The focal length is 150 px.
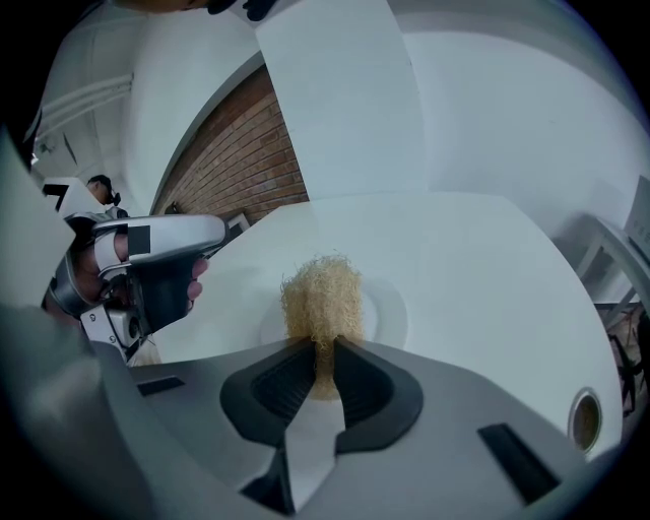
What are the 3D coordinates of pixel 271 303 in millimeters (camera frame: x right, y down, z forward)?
(-78, 59, 211)

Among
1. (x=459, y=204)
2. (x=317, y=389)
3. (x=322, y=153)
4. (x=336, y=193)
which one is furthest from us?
(x=336, y=193)

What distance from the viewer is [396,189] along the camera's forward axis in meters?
0.405

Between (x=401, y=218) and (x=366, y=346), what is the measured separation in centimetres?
28.5

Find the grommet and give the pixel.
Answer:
[583,416]

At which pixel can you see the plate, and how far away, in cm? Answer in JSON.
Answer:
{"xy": [392, 309], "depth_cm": 15.8}

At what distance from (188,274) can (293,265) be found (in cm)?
17.1

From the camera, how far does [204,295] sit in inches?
10.60

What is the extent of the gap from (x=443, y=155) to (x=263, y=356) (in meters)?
0.540

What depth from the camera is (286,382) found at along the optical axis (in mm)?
70

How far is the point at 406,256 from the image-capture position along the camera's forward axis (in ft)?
0.693

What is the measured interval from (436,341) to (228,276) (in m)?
0.362

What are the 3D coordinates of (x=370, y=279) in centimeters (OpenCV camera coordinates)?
(5.9, 2.3, 19.8)

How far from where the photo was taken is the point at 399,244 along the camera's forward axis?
0.237 meters

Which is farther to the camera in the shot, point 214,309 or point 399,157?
point 399,157

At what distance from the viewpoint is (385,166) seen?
0.376m

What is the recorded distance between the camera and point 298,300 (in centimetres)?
10.8

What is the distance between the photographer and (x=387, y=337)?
13.6 centimetres

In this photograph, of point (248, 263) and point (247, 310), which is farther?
point (248, 263)

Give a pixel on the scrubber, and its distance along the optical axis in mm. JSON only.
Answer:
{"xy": [321, 295], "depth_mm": 104}
